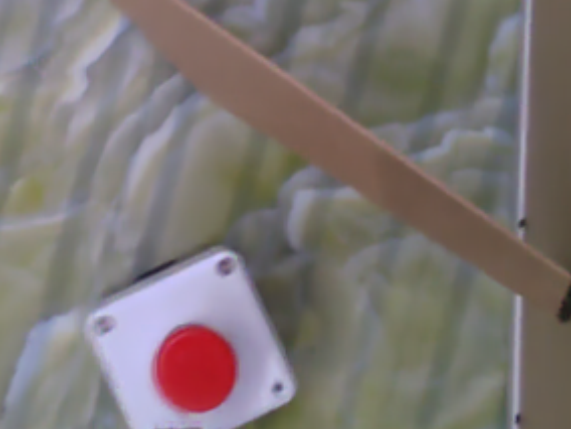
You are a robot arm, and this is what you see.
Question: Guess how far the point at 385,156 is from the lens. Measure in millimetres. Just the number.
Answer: 350

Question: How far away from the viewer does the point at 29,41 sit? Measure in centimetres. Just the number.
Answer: 44.1

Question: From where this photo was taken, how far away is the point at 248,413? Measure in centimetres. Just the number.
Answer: 39.3

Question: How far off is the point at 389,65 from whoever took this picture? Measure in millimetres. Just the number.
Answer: 468

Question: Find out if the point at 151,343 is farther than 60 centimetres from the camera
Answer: no

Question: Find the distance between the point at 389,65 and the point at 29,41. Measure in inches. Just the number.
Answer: 7.2

